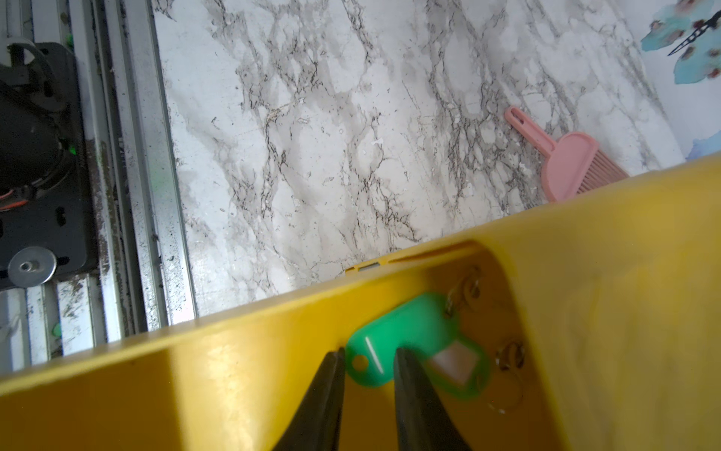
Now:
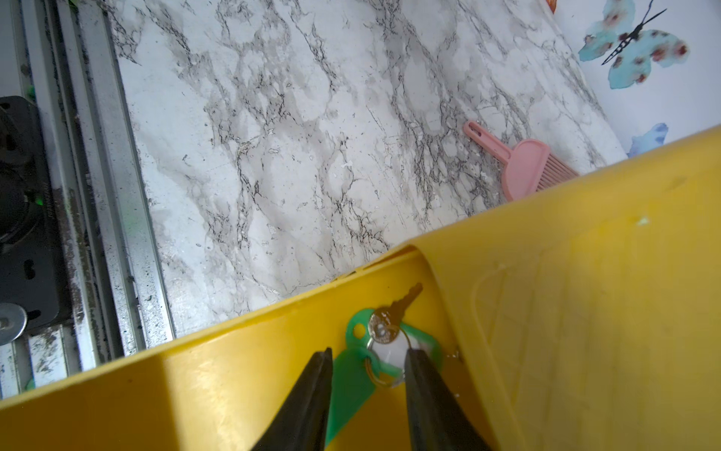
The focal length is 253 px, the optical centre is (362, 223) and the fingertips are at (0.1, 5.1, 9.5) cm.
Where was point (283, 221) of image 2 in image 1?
[308, 194]
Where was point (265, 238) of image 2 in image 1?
[288, 210]
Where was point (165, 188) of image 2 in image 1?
[193, 149]
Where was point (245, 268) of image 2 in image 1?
[267, 238]
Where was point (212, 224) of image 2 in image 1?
[237, 190]
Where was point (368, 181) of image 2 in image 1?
[398, 161]
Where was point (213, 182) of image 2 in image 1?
[240, 148]
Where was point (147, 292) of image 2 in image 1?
[170, 252]
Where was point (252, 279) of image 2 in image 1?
[273, 250]
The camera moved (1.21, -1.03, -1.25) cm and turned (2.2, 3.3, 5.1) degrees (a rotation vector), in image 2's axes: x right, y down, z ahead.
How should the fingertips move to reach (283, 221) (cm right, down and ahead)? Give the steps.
Match in image 1: (308, 194)
Lens distortion: small, but non-square pixels can throw off triangulation
Depth ≈ 27.3 cm
Right of the camera = (x - centre x) × depth / focal length = (283 - 362) × 27.3 / 253 = -8.5 cm
Down from the camera = (y - centre y) × depth / focal length = (221 - 223) × 27.3 / 253 = -0.2 cm
From the fingertips = (right, down, depth) - fingertips = (-8.5, -0.2, 27.3) - (0.1, 5.1, 9.5) = (-8.6, -5.3, 17.8) cm
Between the fingers? no
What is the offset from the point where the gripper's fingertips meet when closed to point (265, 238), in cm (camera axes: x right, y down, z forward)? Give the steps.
Match in image 1: (288, 210)
Lens distortion: small, but non-square pixels can throw off triangulation
Depth ≈ 26.4 cm
Right of the camera ≈ -10.1 cm
Down from the camera ≈ 1.4 cm
From the fingertips = (right, down, depth) - fingertips = (-10.1, 1.4, 26.4) - (0.1, 5.1, 9.5) = (-10.2, -3.7, 16.9) cm
Between the fingers? no
